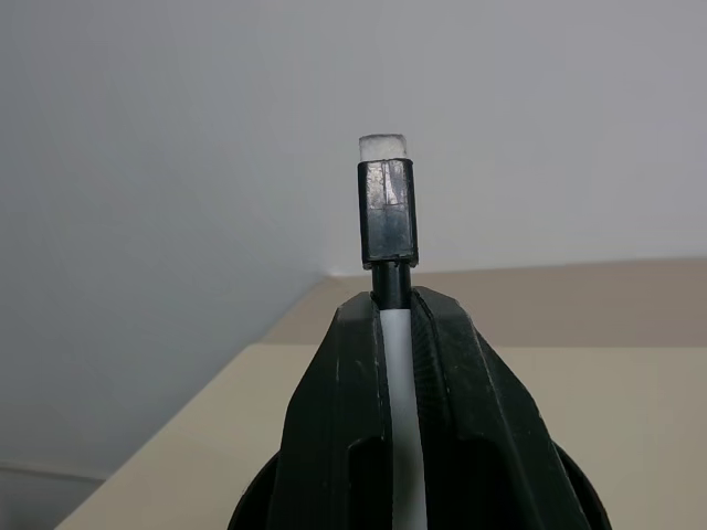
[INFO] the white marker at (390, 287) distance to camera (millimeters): 99
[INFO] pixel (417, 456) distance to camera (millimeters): 80
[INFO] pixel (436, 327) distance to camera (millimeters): 73
